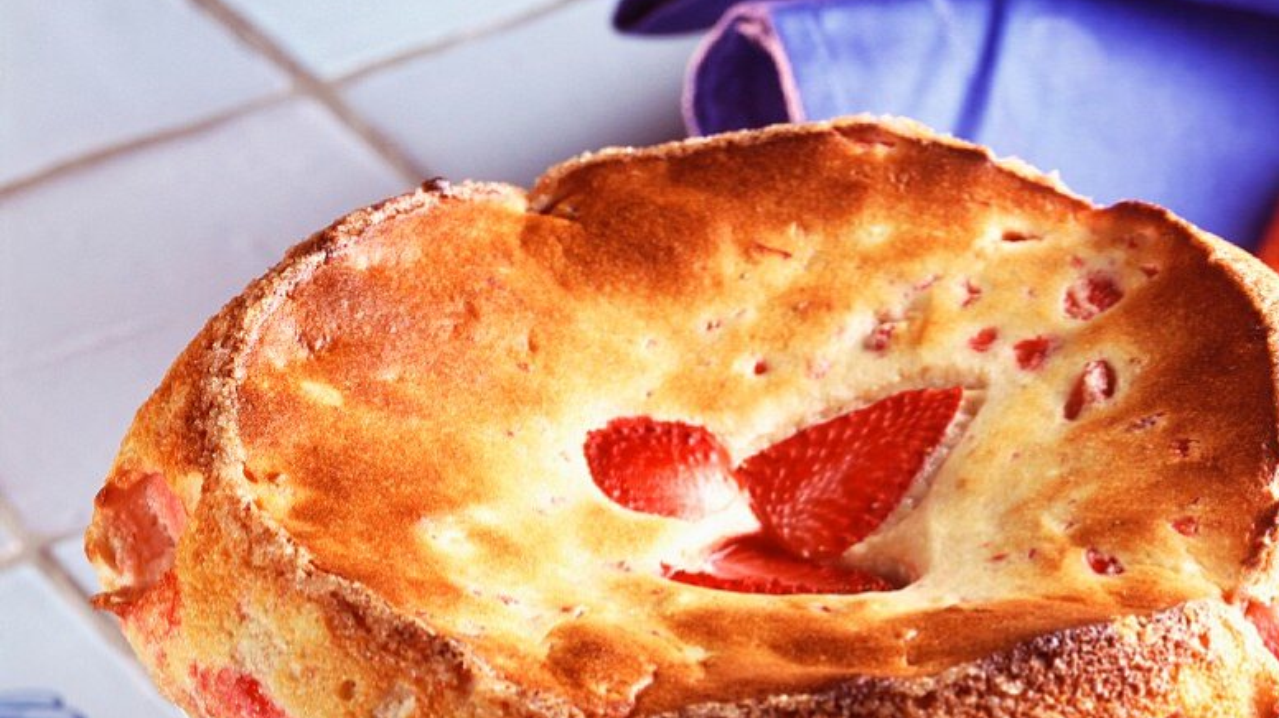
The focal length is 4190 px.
[request] With the gripper opened to 10 millimeters, will the red strawberry piece in batter at x=846, y=471 fit between the fingers?
[reply] No
[request] Depth estimate for the red strawberry piece in batter at x=846, y=471, please. (in millimetres) Number only.
[reply] 605
